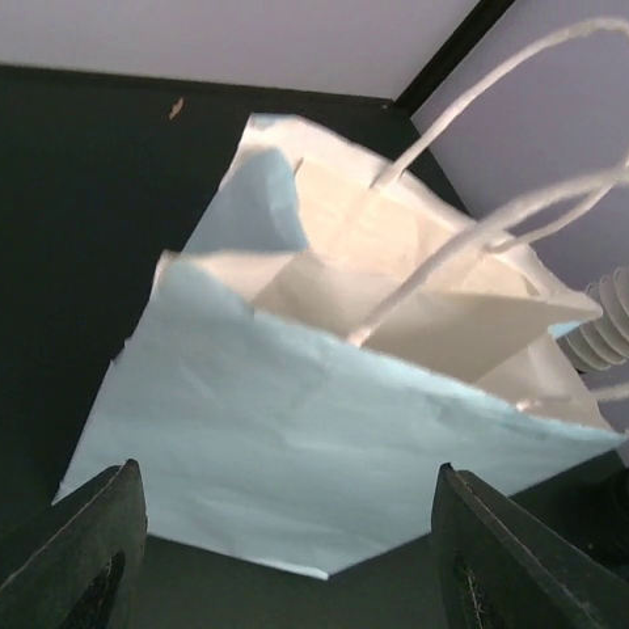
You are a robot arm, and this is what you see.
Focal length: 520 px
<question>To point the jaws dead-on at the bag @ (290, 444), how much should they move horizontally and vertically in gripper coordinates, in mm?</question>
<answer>left: 1 millimeter and down: 73 millimeters</answer>
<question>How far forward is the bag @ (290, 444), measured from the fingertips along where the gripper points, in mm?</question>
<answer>104 millimeters</answer>
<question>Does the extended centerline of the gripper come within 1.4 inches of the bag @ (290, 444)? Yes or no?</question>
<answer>no</answer>
